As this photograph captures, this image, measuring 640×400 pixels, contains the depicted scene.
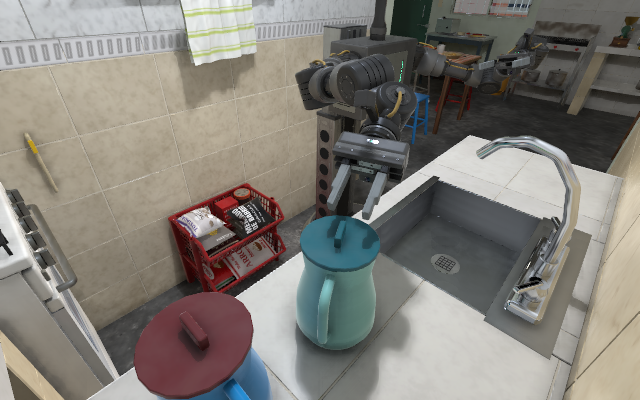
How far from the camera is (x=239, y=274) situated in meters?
1.689

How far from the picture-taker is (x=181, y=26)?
1.253m

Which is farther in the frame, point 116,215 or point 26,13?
point 116,215

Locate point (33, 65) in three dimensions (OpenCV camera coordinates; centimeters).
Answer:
(-90.0, -42.2, 98.9)

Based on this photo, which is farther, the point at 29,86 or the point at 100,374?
the point at 29,86

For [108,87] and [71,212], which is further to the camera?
[71,212]

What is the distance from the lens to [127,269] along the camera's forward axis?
59.02 inches

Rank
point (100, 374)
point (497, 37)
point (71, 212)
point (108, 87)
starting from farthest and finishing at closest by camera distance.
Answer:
point (497, 37)
point (71, 212)
point (108, 87)
point (100, 374)

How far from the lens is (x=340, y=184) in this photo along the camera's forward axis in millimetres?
471

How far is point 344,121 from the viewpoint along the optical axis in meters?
1.478

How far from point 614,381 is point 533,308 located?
0.226 m

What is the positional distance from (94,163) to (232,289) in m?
0.907

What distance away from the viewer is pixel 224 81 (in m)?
1.480

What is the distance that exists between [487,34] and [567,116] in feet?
6.096

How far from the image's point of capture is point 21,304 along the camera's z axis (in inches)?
26.69

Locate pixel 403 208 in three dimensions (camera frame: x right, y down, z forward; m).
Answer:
(0.227, 0.023, 0.855)

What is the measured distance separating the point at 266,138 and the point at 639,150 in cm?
156.4

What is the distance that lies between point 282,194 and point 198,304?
175.4 centimetres

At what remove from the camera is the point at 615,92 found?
14.195 feet

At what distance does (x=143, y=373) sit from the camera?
297 mm

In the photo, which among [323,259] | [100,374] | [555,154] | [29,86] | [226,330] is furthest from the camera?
[29,86]

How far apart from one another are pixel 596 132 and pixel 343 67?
15.305 feet

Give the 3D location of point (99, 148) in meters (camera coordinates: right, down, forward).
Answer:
(-0.849, -0.198, 1.213)
